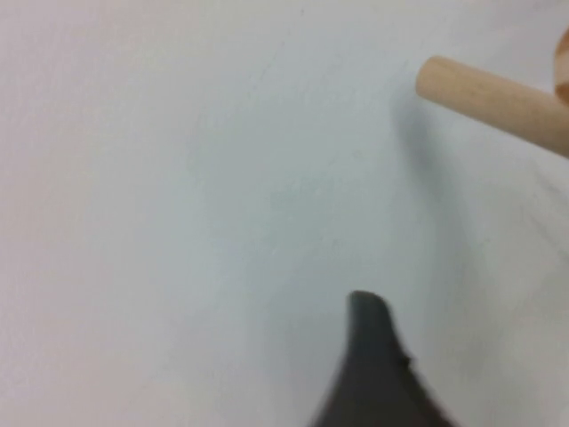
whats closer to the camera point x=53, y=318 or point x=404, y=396 Point x=404, y=396.
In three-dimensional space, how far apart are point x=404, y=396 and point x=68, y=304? Approx. 3.8 inches.
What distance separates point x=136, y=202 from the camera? Approx. 5.6 inches.
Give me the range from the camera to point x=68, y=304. Approx. 5.3 inches.
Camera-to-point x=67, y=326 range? Approx. 5.3 inches.
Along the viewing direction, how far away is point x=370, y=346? Approx. 3.4 inches.
